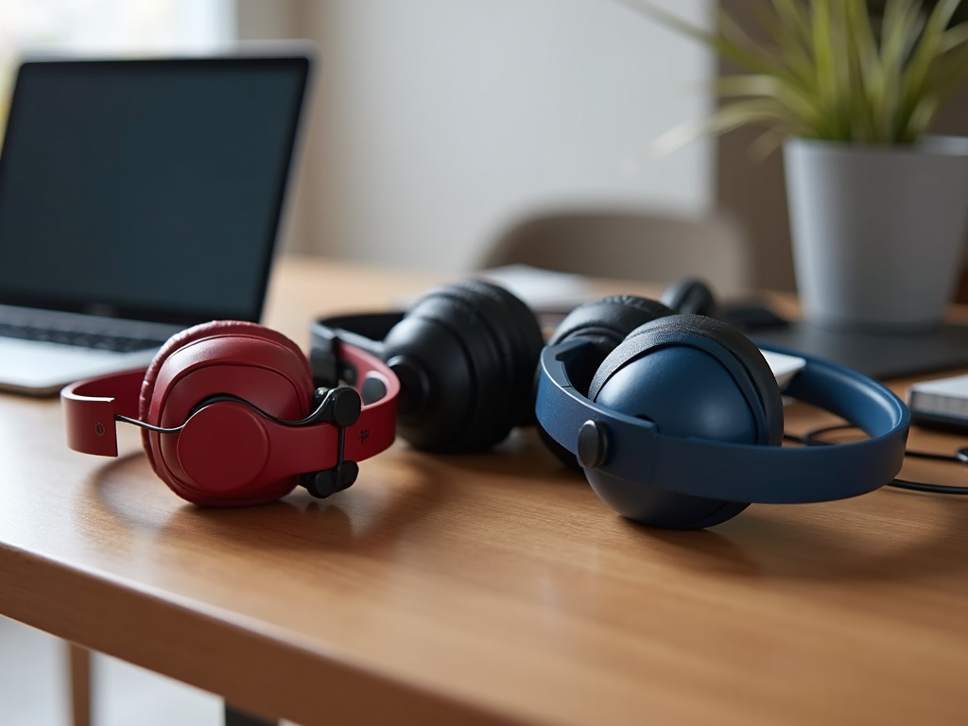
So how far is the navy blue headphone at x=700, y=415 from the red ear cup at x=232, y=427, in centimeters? ~21.4 centimeters
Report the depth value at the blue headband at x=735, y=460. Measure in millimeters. Somewhere near 695 millimeters.
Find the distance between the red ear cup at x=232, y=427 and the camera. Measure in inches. The red ear cup at x=232, y=427 sits about 29.5 inches away.
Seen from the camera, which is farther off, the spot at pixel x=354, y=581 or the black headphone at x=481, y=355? The black headphone at x=481, y=355, by depth.
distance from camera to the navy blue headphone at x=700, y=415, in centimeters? It's about 70.9 centimeters away.
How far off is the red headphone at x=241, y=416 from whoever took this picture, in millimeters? I'd say 748 millimeters.
